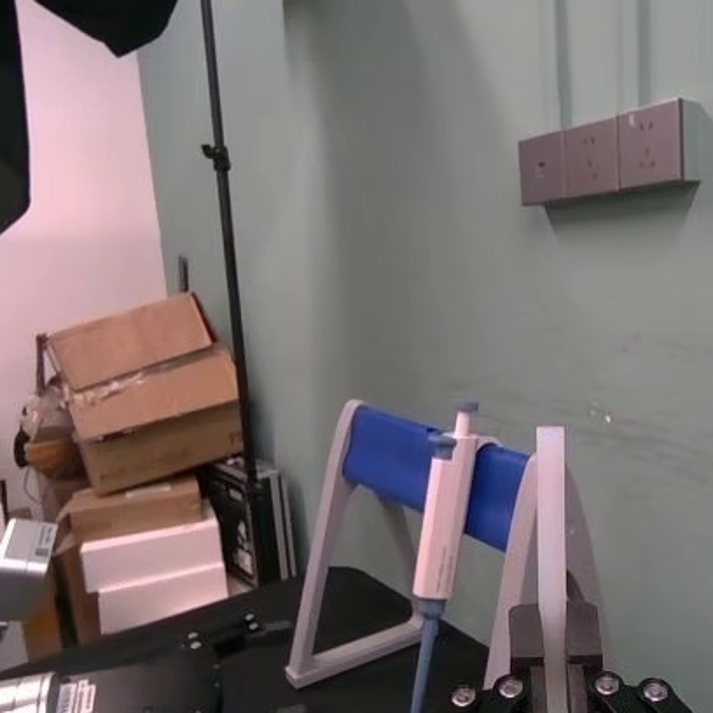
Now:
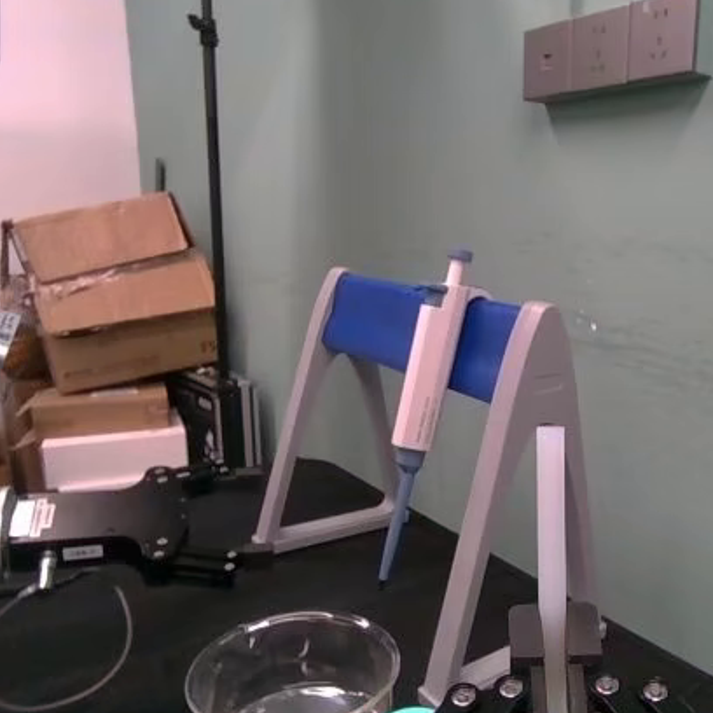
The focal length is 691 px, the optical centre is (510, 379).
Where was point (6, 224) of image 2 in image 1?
[40, 337]
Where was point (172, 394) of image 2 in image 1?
[203, 485]
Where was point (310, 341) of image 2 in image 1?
[331, 470]
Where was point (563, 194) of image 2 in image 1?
[568, 292]
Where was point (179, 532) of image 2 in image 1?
[213, 701]
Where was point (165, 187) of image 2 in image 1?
[188, 286]
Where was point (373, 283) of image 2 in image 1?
[387, 420]
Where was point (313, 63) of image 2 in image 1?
[322, 168]
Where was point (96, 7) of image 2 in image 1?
[118, 119]
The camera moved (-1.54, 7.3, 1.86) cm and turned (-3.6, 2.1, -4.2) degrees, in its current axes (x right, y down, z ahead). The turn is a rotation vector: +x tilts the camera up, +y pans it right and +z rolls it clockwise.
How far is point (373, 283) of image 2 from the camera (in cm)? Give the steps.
Match in image 1: (387, 420)
Lens distortion: small
Without the rotation = (387, 420) rotated by (3.6, -2.1, 4.2) degrees = (360, 367)
Parallax in y = 367 - 283 = 84 px
Pixels from centre = 367 - 379 = -12 px
Depth = (focal length * move down - pixels from centre * move ahead) / parallax = (691 * 7.3 - (-12) * 1.86) / 84 = (5044.3 - (-22.32)) / 84 = 5066.62 / 84 = 60.3 cm
